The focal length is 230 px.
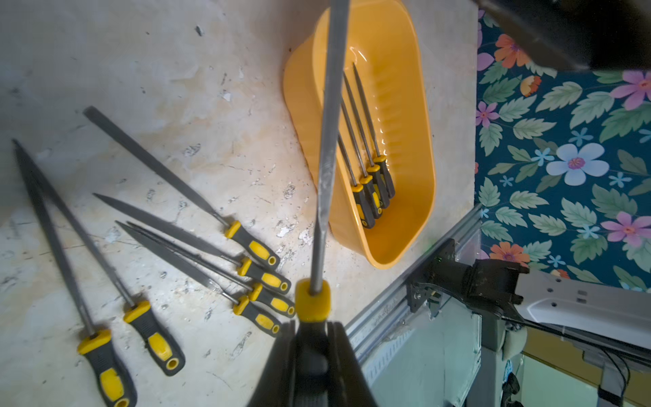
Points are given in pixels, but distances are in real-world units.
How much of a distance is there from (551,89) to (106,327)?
80.8cm

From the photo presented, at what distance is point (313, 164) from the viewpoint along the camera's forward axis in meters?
0.241

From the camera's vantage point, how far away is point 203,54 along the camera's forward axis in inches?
7.16

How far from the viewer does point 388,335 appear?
0.399 meters

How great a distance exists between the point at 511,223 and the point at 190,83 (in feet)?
2.573

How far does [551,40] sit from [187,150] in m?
0.208

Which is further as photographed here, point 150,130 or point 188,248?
point 188,248

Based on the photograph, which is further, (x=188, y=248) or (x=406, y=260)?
(x=406, y=260)

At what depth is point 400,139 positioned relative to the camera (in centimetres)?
31.6

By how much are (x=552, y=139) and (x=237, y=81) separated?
0.688 metres

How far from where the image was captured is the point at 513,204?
0.607 m

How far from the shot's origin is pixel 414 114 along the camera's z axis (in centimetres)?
28.9

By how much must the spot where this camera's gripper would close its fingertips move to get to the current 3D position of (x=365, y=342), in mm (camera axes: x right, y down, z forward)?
(77, 155, 266)

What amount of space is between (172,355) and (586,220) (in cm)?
80.5

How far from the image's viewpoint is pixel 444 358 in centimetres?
58.0

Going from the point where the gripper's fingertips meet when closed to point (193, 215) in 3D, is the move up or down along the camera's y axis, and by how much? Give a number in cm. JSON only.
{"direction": "up", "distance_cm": 4.2}

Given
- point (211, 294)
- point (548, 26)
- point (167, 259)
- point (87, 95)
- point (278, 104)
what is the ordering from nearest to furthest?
point (548, 26), point (87, 95), point (167, 259), point (211, 294), point (278, 104)

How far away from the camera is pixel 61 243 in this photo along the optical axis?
143 millimetres

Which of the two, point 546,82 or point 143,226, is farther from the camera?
point 546,82

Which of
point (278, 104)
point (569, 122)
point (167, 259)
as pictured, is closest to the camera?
point (167, 259)

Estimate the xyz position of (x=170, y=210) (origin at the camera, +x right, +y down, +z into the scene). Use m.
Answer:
(-0.115, 0.005, 0.178)

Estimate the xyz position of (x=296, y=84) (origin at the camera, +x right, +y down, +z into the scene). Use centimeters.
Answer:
(-1.8, -9.9, 20.0)

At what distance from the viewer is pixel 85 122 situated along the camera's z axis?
145 millimetres

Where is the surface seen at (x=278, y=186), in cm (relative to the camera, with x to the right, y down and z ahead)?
(-4.0, -1.8, 23.6)

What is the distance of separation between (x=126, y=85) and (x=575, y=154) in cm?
78.2

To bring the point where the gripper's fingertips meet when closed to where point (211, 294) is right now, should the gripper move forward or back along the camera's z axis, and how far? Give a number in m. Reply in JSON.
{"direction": "forward", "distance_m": 0.110}

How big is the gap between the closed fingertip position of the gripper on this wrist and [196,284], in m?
0.146
